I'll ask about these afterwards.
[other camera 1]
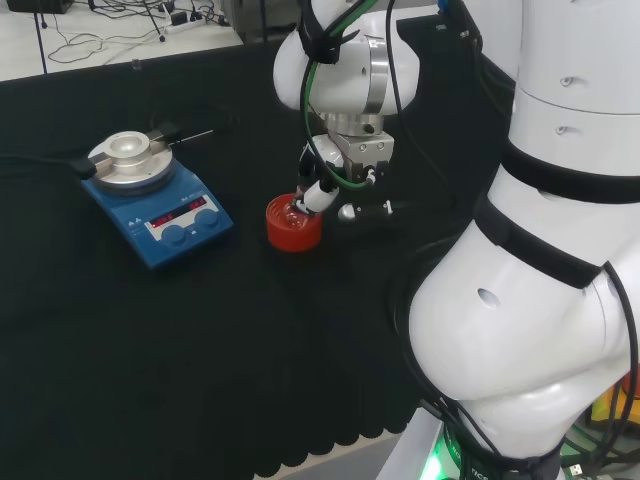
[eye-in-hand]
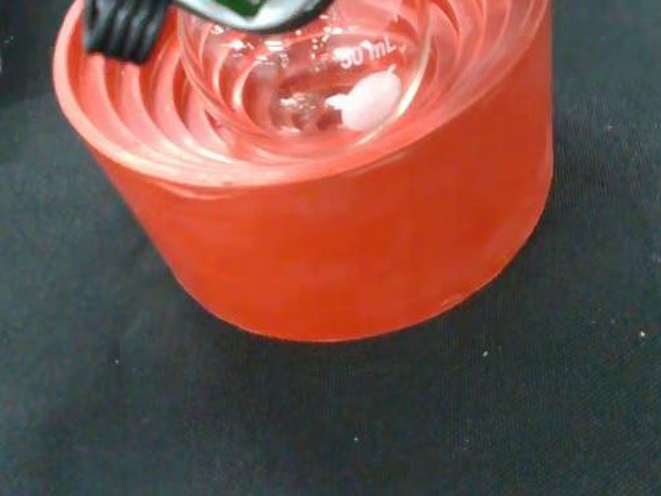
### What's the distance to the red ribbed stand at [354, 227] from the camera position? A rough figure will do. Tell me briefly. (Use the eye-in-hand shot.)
Approximately 135 millimetres.

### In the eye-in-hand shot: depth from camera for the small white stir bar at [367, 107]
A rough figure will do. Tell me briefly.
Depth: 149 millimetres.

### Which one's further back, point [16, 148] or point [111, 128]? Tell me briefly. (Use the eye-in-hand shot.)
Point [16, 148] is more distant.

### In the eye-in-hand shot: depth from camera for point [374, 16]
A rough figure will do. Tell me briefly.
It's 148 millimetres away.

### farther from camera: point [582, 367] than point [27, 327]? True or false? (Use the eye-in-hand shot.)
false

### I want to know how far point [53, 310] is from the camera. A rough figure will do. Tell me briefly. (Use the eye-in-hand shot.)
About 184 millimetres from the camera.

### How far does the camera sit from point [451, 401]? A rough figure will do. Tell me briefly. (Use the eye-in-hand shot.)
Roughly 150 millimetres from the viewpoint.

